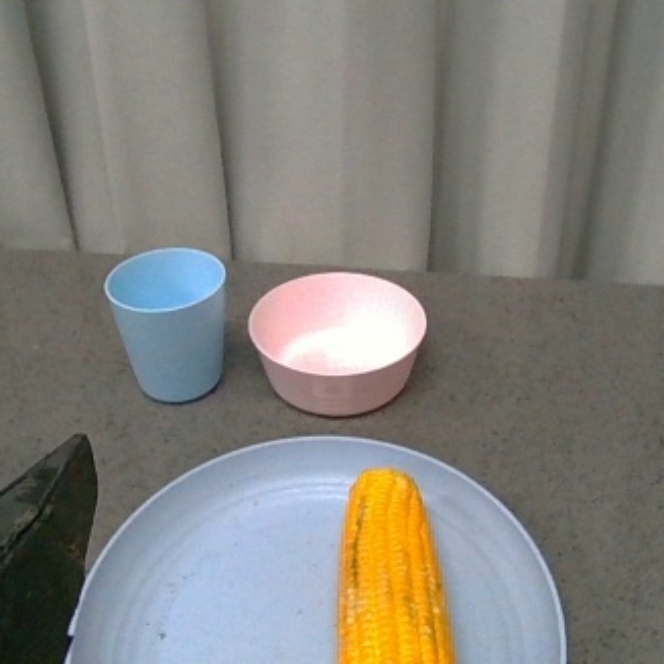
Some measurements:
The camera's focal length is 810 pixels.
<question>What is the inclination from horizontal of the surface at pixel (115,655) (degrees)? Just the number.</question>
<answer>39</answer>
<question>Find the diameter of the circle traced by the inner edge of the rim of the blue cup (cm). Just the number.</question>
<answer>7.3</answer>
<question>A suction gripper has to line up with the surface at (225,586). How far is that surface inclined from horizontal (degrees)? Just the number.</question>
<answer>3</answer>
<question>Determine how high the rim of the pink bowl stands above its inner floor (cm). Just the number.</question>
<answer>4.3</answer>
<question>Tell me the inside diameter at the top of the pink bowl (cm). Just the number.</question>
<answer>11.6</answer>
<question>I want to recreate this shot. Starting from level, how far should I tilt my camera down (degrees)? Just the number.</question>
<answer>34</answer>
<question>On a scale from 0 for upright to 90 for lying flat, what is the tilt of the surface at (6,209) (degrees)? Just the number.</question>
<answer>11</answer>
